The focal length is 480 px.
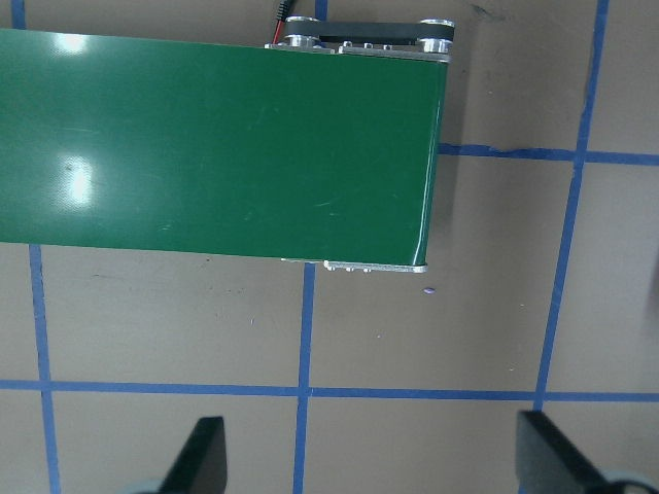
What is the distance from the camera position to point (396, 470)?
19.37 inches

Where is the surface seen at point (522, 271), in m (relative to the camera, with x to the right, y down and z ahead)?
(0.178, 0.024, 0.450)

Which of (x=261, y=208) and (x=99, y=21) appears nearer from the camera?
(x=261, y=208)

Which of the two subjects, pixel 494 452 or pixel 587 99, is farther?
pixel 494 452

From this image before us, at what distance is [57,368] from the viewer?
0.447m

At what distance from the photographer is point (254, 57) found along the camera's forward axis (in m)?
0.330

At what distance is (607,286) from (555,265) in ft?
0.191

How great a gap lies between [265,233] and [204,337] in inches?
5.95

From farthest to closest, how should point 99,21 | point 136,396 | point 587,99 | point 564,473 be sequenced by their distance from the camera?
point 136,396 → point 587,99 → point 99,21 → point 564,473

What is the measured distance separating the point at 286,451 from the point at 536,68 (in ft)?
1.407

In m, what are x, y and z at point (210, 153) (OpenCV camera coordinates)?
(-0.089, -0.067, 0.342)

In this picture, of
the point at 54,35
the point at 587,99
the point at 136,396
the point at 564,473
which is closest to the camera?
the point at 564,473

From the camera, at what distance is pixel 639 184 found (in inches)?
17.22

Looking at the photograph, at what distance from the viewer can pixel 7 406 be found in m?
0.453

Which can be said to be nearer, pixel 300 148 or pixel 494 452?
pixel 300 148

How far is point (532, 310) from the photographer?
460mm

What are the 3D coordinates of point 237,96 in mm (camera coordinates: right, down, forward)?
(-68, -106, 335)

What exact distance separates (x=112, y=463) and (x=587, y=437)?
1.595ft

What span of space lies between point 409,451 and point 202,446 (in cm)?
41.0

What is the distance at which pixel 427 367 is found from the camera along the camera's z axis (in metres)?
0.467

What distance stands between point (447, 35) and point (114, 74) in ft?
0.762

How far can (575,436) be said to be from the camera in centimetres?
49.5

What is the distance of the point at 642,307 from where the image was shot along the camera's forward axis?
1.527 ft
